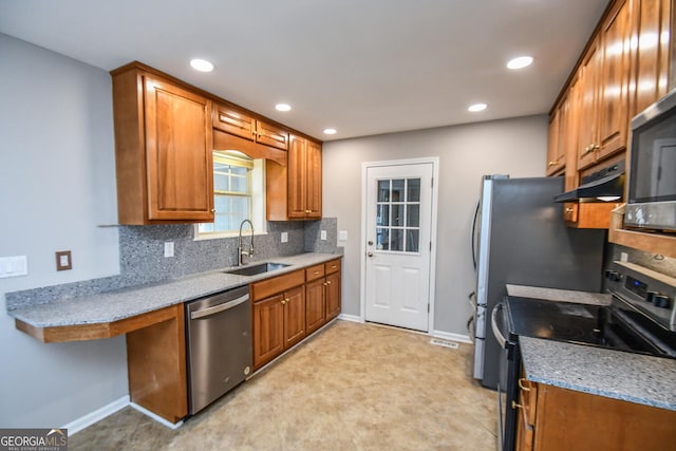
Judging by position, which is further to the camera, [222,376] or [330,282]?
[330,282]

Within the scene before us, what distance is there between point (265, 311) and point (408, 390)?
1.36m

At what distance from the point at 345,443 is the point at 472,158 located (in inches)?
111

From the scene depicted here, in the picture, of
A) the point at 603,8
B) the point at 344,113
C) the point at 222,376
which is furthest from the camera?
the point at 344,113

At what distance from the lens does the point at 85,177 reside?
1.92 meters

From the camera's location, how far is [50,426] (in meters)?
1.78

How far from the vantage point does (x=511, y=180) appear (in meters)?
2.22

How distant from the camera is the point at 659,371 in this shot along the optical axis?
1035mm

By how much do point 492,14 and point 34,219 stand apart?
109 inches

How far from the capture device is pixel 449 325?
10.8 feet

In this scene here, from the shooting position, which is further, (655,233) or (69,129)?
(69,129)

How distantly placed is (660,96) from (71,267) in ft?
9.86

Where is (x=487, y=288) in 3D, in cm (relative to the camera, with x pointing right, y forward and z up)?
(119, 231, -51)

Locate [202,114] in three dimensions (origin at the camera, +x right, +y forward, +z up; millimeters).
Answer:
(-1059, 2260, 865)

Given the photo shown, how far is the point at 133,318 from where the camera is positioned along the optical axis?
64.1 inches

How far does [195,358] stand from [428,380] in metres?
1.86

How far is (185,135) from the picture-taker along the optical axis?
7.02 feet

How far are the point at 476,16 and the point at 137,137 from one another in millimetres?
2105

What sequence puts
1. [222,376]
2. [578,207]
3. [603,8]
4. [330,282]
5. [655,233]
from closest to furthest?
[655,233], [603,8], [578,207], [222,376], [330,282]

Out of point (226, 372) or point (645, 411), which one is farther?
point (226, 372)

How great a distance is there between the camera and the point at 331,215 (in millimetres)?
3914

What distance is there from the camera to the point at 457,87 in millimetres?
2223

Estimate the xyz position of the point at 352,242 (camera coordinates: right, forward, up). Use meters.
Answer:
(0.19, 3.79, -0.22)
